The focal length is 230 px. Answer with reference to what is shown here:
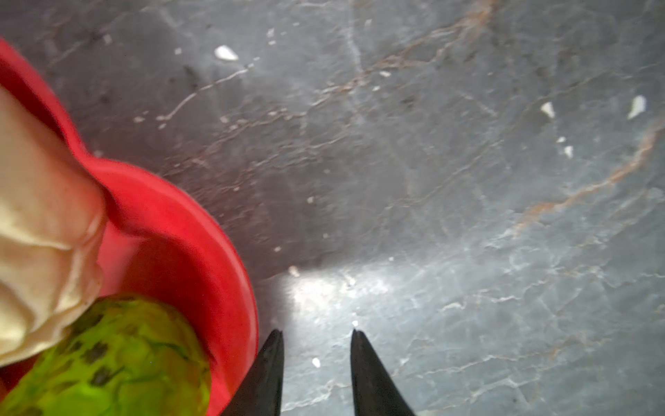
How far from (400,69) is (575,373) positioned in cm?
20.8

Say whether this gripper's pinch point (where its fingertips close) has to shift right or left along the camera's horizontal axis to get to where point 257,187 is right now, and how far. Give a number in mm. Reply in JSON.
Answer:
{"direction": "left", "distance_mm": 30}

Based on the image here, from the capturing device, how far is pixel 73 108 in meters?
0.110

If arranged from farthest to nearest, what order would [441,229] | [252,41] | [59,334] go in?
[441,229], [252,41], [59,334]

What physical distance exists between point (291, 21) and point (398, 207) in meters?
0.099

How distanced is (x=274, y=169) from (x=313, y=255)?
48 millimetres

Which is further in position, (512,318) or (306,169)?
(512,318)

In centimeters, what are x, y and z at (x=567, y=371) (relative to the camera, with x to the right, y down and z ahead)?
(15.9, 9.8, 14.9)

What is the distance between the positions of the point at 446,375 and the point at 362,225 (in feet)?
0.353

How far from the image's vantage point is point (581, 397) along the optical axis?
153 mm

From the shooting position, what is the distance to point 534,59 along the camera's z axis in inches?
4.48

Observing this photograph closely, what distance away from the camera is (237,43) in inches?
4.24

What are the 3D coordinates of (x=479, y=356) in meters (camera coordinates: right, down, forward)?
(0.101, 0.086, 0.144)

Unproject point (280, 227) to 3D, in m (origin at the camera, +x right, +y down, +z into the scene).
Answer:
(-0.020, 0.010, 0.124)

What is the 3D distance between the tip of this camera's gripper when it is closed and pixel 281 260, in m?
0.045

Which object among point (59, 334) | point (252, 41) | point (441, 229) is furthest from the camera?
point (441, 229)

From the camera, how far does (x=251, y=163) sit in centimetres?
11.8

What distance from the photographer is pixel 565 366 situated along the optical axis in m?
0.148

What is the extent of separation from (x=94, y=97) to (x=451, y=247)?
0.637 ft

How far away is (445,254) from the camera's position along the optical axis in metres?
0.131

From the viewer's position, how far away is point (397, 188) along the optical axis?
4.84 inches

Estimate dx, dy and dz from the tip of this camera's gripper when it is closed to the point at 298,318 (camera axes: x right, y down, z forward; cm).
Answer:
(-1.0, 1.0, 4.0)

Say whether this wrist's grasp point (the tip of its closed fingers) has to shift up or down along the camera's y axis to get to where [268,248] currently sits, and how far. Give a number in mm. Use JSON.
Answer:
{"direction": "up", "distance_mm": 30}

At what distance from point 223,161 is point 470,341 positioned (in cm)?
17.3

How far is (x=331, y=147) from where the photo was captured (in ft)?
0.387

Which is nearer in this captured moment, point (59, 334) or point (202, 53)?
point (59, 334)
